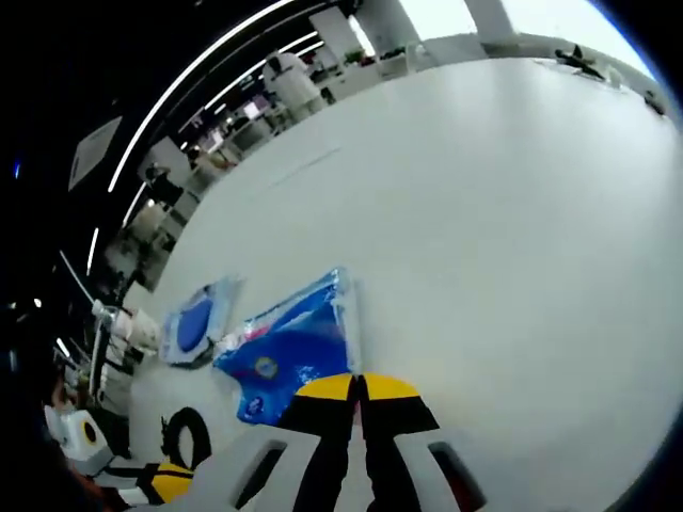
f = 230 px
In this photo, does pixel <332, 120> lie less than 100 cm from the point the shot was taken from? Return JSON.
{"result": true}
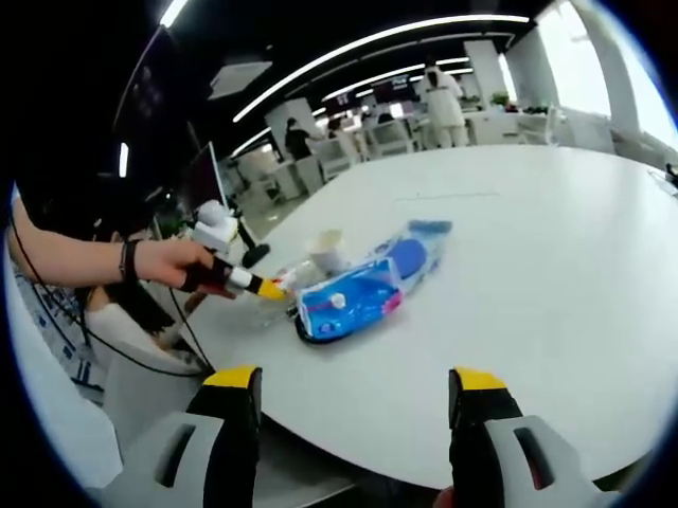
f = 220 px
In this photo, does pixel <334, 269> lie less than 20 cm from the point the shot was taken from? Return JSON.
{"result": false}
